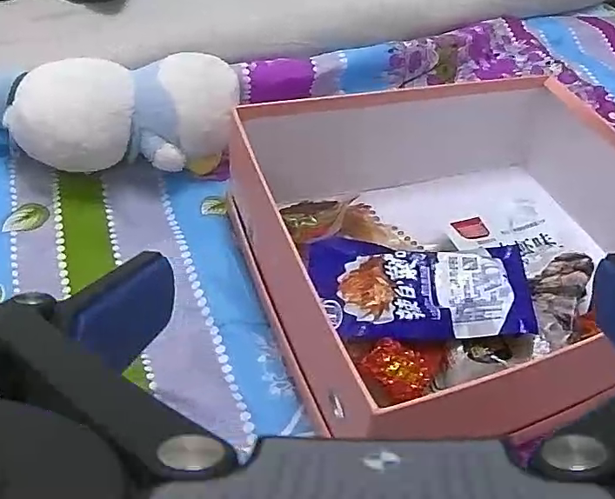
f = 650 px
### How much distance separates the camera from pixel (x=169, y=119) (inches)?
22.8 inches

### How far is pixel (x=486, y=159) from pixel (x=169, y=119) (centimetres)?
32.7 centimetres

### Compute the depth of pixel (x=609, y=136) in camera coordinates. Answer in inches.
21.8 inches

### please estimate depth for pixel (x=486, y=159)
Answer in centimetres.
66.4 centimetres

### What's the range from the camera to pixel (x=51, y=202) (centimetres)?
58.2 centimetres

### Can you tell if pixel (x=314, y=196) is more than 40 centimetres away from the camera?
Yes

